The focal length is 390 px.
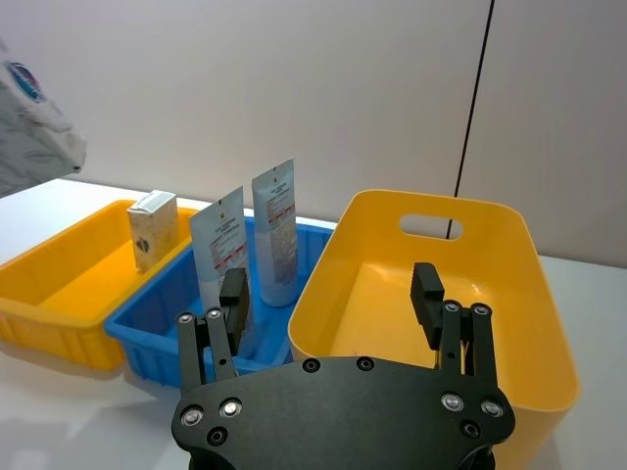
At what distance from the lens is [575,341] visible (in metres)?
0.44

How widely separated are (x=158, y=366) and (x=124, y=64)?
554 mm

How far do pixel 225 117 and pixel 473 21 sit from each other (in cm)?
40.0

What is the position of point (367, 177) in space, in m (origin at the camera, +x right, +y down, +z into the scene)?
(0.086, -0.091, 0.632)

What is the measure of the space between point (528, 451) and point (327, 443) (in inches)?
8.79

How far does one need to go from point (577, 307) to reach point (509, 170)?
0.21 m

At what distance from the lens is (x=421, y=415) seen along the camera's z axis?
10.6 cm

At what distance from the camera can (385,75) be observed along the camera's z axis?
0.55 meters

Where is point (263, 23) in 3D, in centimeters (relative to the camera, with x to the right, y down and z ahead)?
(-7.7, -31.0, 56.5)

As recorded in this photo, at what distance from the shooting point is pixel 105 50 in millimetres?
666

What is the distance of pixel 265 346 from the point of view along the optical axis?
42.5cm

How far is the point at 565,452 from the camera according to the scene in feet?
1.09

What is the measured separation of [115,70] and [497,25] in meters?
0.62

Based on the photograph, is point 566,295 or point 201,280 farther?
point 566,295

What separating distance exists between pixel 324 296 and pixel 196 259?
0.13 m

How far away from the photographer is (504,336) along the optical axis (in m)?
0.40

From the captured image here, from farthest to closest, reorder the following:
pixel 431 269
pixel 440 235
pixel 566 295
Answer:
pixel 440 235 > pixel 566 295 > pixel 431 269

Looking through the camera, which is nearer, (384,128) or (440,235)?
(384,128)

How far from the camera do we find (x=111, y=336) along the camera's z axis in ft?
1.15

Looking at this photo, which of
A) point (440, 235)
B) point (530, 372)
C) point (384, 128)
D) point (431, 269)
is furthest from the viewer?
point (440, 235)

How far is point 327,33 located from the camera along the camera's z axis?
54.5cm

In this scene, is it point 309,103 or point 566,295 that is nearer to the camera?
point 566,295

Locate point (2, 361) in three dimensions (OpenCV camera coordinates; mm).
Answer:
(-335, 138, 408)
